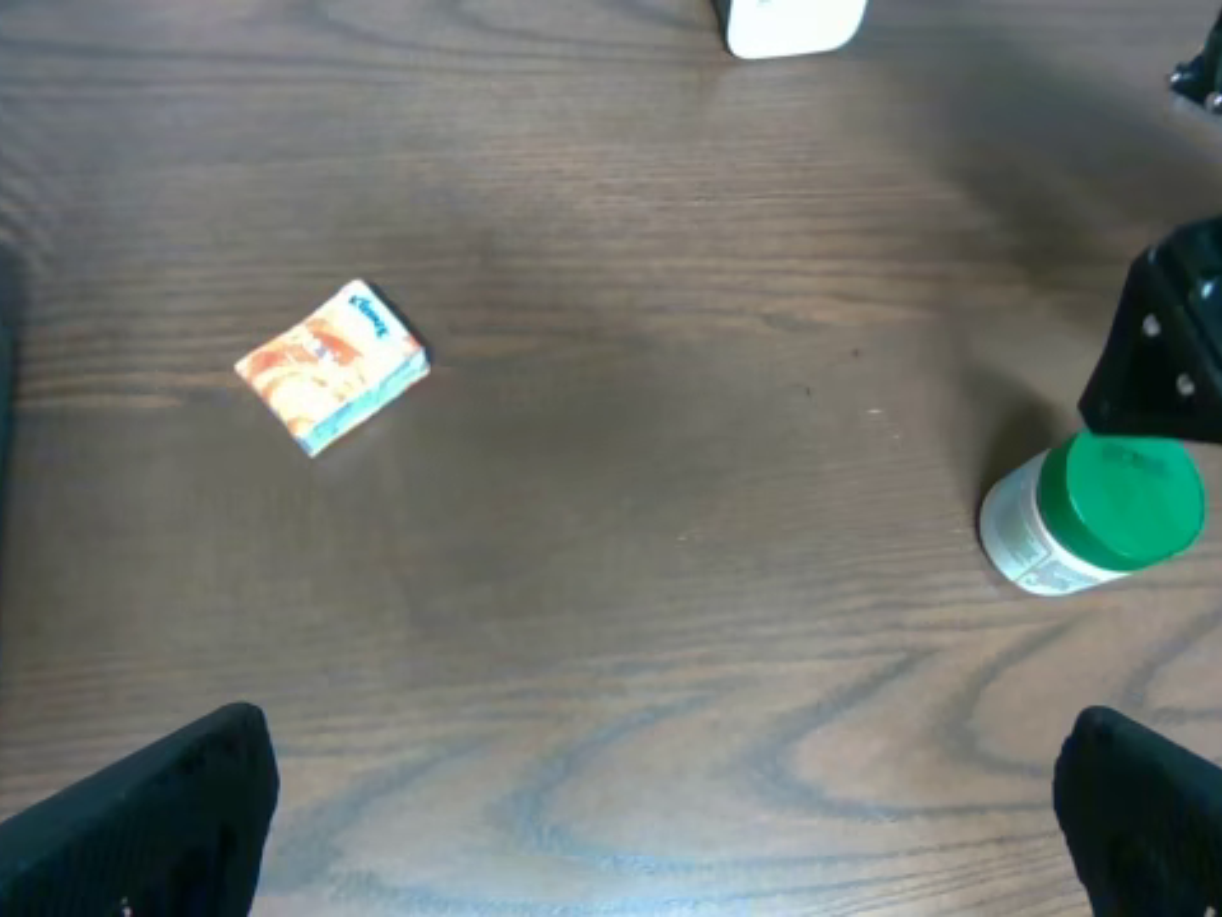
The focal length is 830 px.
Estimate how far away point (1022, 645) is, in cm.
41.8
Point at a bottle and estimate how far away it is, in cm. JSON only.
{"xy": [1093, 513], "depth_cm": 35.1}
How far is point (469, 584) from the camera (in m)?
0.40
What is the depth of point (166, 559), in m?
0.38
